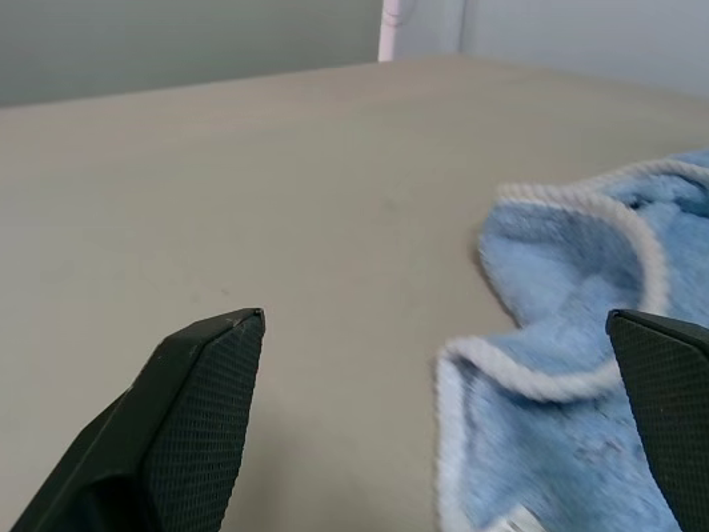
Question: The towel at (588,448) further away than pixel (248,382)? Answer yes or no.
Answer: Yes.

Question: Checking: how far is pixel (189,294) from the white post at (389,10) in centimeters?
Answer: The real-world distance between pixel (189,294) and the white post at (389,10) is approximately 84.5 centimetres.

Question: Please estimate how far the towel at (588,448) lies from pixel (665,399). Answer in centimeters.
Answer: The real-world distance between the towel at (588,448) and pixel (665,399) is approximately 6.4 centimetres.

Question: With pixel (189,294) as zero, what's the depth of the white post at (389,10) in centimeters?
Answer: Taking pixel (189,294) as the reference, the white post at (389,10) is farther away by 69.9 centimetres.

